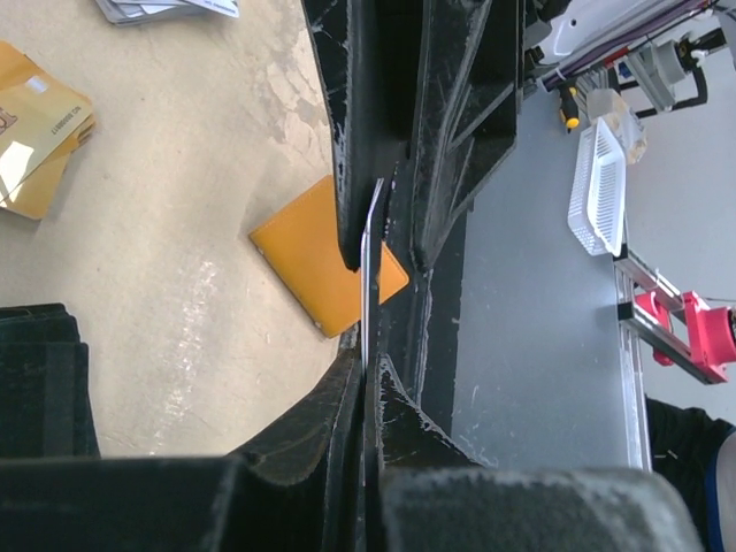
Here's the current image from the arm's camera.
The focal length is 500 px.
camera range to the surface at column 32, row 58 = 12 in.
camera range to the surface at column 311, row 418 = 4 in.
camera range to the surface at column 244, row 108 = 16 in.
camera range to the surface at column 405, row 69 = 7 in.
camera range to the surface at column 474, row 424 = 19 in.
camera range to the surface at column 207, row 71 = 16 in.
